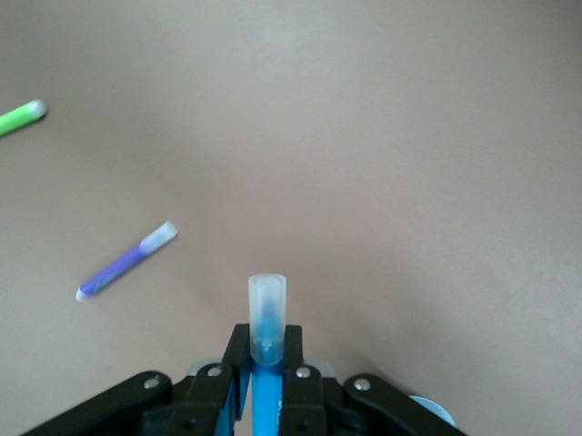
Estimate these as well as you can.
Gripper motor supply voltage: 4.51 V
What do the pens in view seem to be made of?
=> Plastic
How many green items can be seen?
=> One
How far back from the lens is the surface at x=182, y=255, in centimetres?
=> About 35.9 cm.
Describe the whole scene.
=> A black gripper at the bottom of the view holds a bright blue marker upright with its translucent cap on top. A purple marker and part of a green one lie to the left on a plain greyish-beige surface, and a bit of a light blue object shows behind the gripper on the right.
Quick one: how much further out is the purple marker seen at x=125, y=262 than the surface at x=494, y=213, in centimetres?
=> About 5.0 cm.
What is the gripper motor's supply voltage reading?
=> The gripper motor's supply voltage reads 4.51 V.
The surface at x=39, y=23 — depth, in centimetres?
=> About 35.2 cm.
